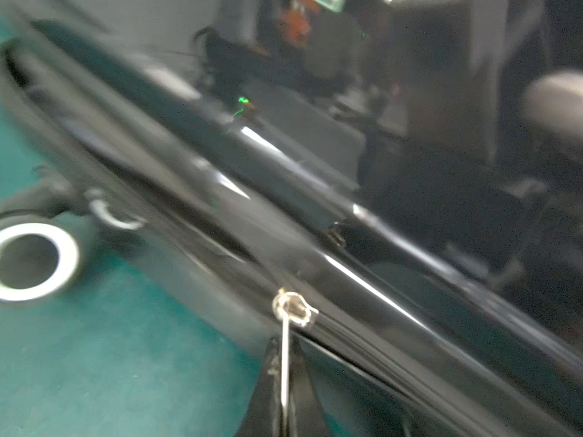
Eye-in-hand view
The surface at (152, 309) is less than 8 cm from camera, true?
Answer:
No
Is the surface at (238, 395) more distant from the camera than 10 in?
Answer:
No
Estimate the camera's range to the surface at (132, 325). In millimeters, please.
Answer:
187 mm
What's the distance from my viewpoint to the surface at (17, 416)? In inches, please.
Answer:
5.4 in
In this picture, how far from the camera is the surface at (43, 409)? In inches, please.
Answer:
5.7 in
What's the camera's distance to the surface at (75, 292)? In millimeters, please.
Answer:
186 mm
